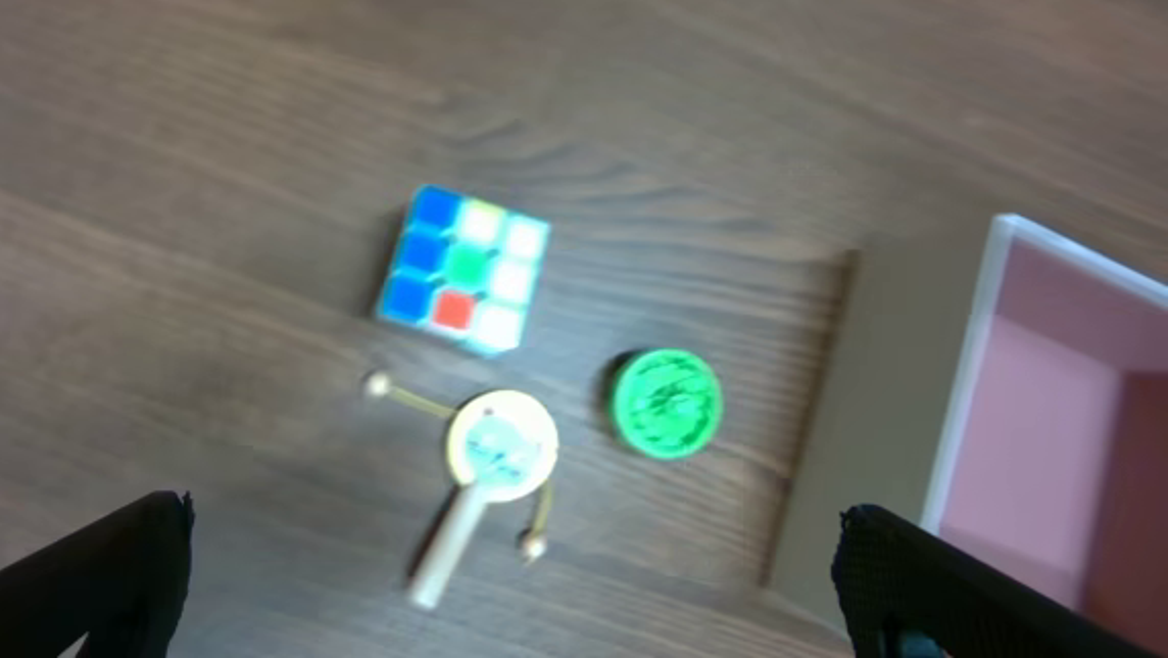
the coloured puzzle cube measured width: 5.7 centimetres
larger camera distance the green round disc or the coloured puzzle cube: The green round disc
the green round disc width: 5.5 centimetres
